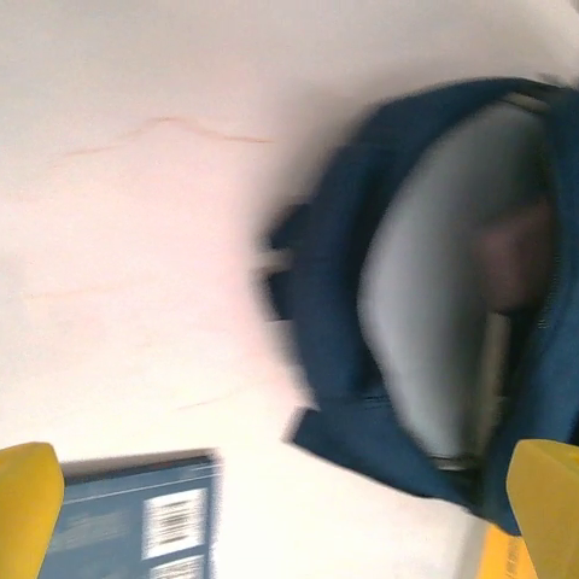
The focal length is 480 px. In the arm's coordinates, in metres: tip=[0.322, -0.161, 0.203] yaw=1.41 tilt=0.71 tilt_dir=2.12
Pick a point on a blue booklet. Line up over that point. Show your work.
Blue booklet: pixel (138, 519)
Where the gripper would land: (92, 356)
Offset right in the picture: about 0.020 m
Offset up in the picture: about -0.091 m
Picture right, in the arm's axes = (cos(yaw), sin(yaw)) = (cos(1.41), sin(1.41)) = (0.160, 0.987)
Picture up, in the arm's axes = (-sin(yaw), cos(yaw)) = (-0.987, 0.160)
Move = offset right * picture right + offset up * picture up = 0.020 * (0.160, 0.987) + (-0.091) * (-0.987, 0.160) = (0.093, 0.005) m
New position = tip + move = (0.322, -0.161) + (0.093, 0.005) = (0.415, -0.156) m
Distance to move = sqrt(0.093^2 + 0.005^2) = 0.093 m
Lined up to begin with (within 0.02 m)? 0.093 >= 0.02, so no
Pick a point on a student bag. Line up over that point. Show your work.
Student bag: pixel (433, 314)
Where the gripper would land: (92, 356)
Offset right in the picture: about 0.199 m
Offset up in the picture: about 0.015 m
Picture right, in the arm's axes = (cos(yaw), sin(yaw)) = (cos(1.41), sin(1.41)) = (0.160, 0.987)
Picture up, in the arm's axes = (-sin(yaw), cos(yaw)) = (-0.987, 0.160)
Move = offset right * picture right + offset up * picture up = 0.199 * (0.160, 0.987) + 0.015 * (-0.987, 0.160) = (0.017, 0.199) m
New position = tip + move = (0.322, -0.161) + (0.017, 0.199) = (0.339, 0.038) m
Distance to move = sqrt(0.017^2 + 0.199^2) = 0.200 m
Lined up to begin with (within 0.02 m)? 0.200 >= 0.02, so no
